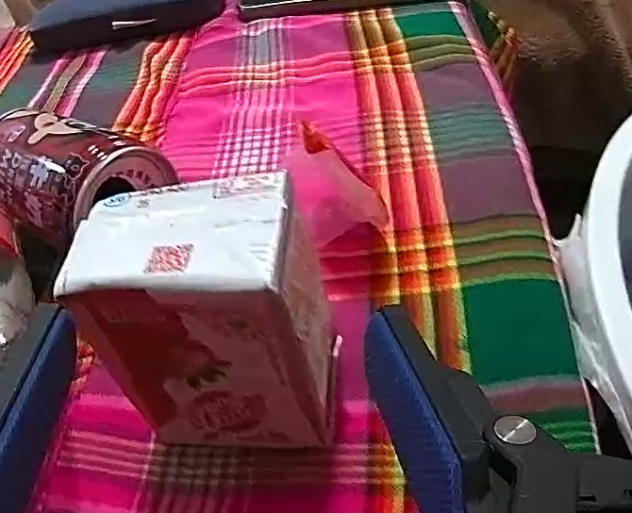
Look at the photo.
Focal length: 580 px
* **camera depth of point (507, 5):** 50.6 cm
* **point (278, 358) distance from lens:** 12.7 cm
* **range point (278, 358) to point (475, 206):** 11.7 cm
